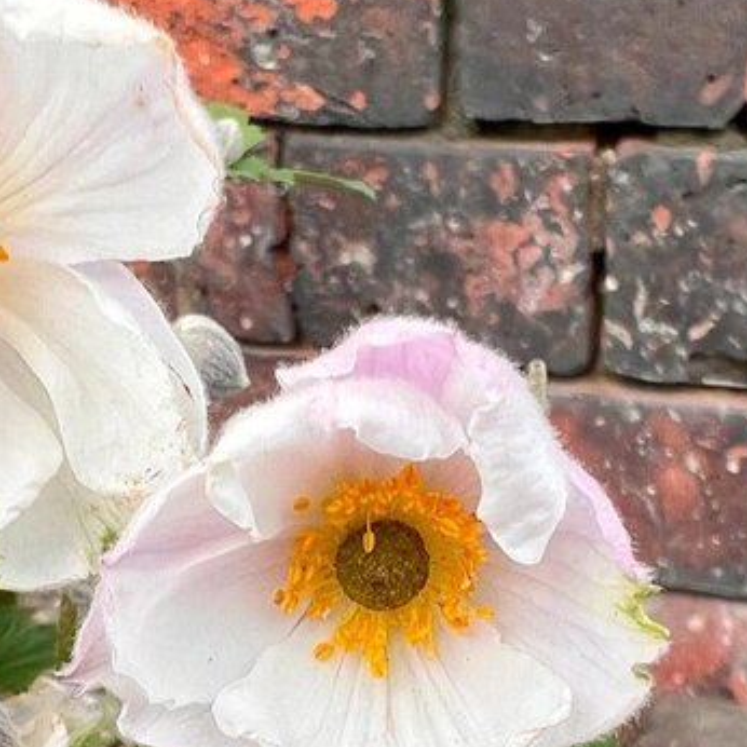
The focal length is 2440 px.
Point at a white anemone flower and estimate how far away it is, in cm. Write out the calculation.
Location: (378, 594)
Opposite edges: (80, 642), (629, 555)
Size in the image = sqrt((629 - 80)^2 + (642 - 555)^2) = 556 px
Physical size: about 6.4 cm
Depth = focal length * physical size / size in the image = 2440 * 6.4 / 556 = 28.1 cm
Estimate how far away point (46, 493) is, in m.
0.290
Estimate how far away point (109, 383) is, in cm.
28.0
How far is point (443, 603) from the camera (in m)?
0.299
